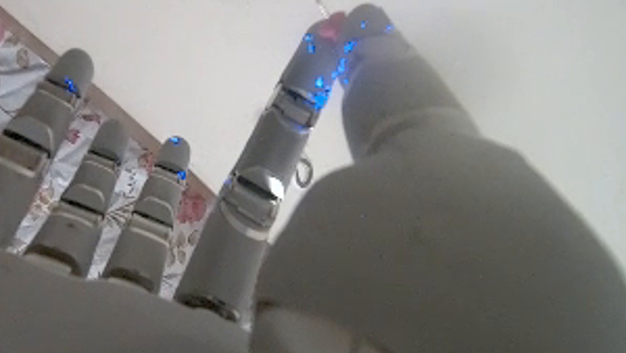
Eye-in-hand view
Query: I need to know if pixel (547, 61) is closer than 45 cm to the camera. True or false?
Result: True
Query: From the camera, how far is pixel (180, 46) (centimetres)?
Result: 29.9 cm, roughly.
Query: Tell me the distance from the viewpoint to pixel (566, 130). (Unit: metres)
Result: 0.227 m.
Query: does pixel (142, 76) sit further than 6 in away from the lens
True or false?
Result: True
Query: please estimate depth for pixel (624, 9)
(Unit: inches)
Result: 6.7 in, roughly.
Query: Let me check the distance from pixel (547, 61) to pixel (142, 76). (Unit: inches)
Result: My estimate is 11.1 in.
